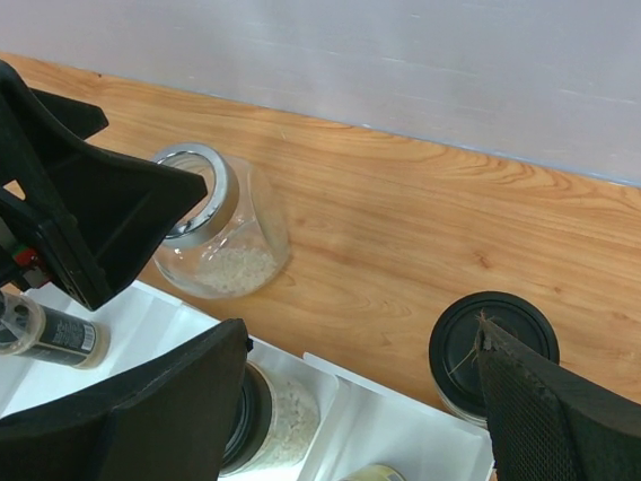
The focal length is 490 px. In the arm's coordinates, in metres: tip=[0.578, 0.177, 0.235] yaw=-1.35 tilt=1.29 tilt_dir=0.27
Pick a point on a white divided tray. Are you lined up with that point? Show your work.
White divided tray: at (382, 428)
Going straight down, the gripper lands at: (408, 407)
Offset right in the picture ≈ -0.022 m
Offset up in the picture ≈ -0.007 m
Picture right, in the arm's axes = (cos(yaw), sin(yaw)) = (cos(-1.35), sin(-1.35)) = (0.219, -0.976)
Picture up, in the arm's axes = (-sin(yaw), cos(yaw)) = (0.976, 0.219)
Move = offset right × picture right + offset up × picture up = -0.022 × (0.219, -0.976) + (-0.007) × (0.976, 0.219) = (-0.012, 0.020) m
Goal = tip + move = (0.578, 0.177) + (-0.012, 0.020) = (0.566, 0.197) m
Distance to move = √((-0.012)² + 0.020²) = 0.023 m
Lined up (within 0.02 m)? 0.023 ≥ 0.02, so no
